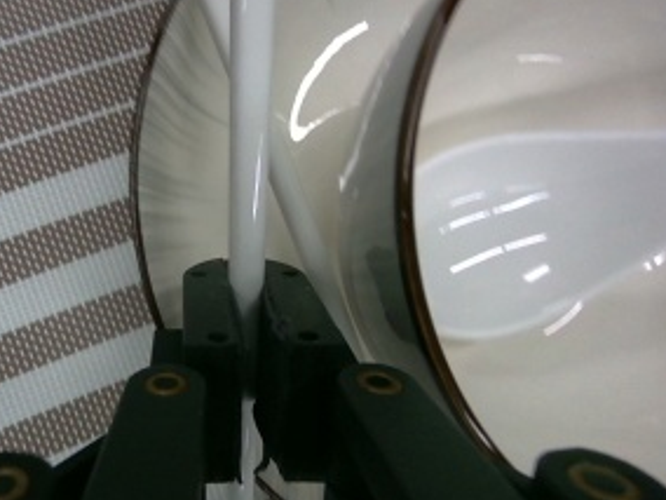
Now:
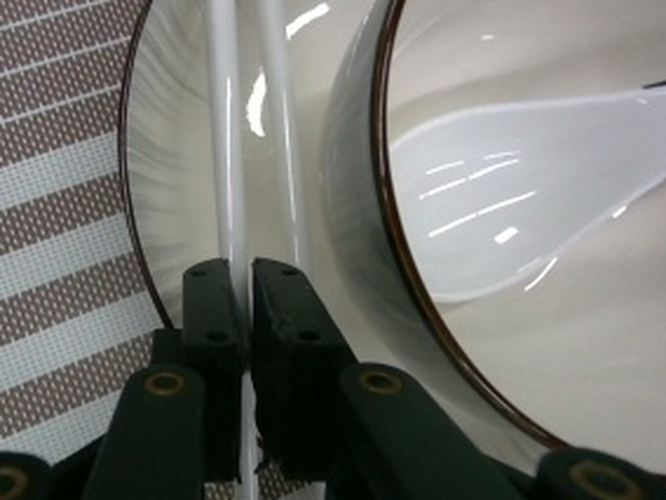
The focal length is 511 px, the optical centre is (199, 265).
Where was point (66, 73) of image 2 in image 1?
[75, 91]
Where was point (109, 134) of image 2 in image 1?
[120, 157]
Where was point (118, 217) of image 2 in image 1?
[129, 244]
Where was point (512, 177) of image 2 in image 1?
[548, 214]
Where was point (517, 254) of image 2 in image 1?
[545, 294]
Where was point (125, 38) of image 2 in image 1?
[137, 52]
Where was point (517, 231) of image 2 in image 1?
[549, 269]
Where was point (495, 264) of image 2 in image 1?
[526, 305]
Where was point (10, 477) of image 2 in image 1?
on the gripper
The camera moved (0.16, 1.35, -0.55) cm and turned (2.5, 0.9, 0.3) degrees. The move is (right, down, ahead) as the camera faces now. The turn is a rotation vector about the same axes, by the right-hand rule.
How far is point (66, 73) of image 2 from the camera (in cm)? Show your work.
In image 1: (75, 91)
Lens distortion: small
Corrected for the turn = (75, 91) rotated by (-2.5, -0.9, -0.3) degrees = (67, 116)
Parallax in y = 116 - 73 = 43 px
Pixels from centre = 116 - 265 = -149 px
Depth = (focal length * move down - pixels from centre * move ahead) / parallax = (511 * 1.35 - (-149) * (-0.55)) / 43 = (689.85 - 81.95) / 43 = 607.9 / 43 = 14.1 cm
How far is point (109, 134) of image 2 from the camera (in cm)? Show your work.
In image 1: (120, 157)
Lens distortion: small
Corrected for the turn = (120, 157) rotated by (-2.5, -0.9, -0.3) degrees = (112, 180)
Parallax in y = 180 - 134 = 46 px
Pixels from centre = 180 - 265 = -85 px
Depth = (focal length * move down - pixels from centre * move ahead) / parallax = (511 * 1.35 - (-85) * (-0.55)) / 46 = (689.85 - 46.75) / 46 = 643.1 / 46 = 14.0 cm
